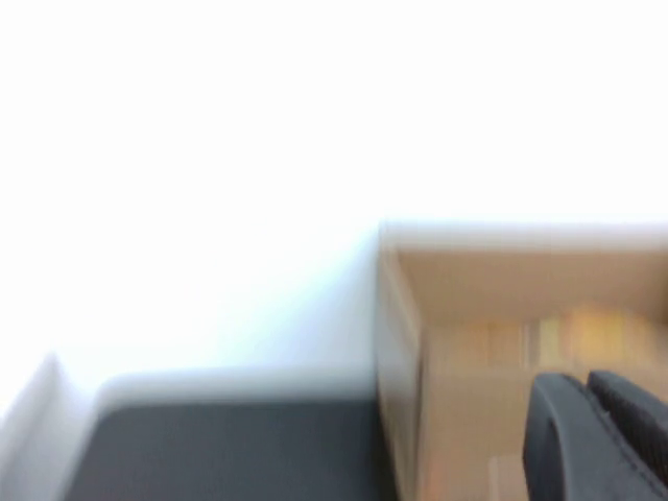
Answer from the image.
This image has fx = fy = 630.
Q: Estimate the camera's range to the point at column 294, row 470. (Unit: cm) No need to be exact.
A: 58 centimetres.
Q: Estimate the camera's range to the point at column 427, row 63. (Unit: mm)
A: 577 millimetres.
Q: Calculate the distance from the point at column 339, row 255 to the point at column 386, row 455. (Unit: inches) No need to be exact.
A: 8 inches.
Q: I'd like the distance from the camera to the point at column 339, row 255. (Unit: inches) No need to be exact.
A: 25 inches.
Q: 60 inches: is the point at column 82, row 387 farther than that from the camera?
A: No.
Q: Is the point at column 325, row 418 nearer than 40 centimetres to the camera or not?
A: No.
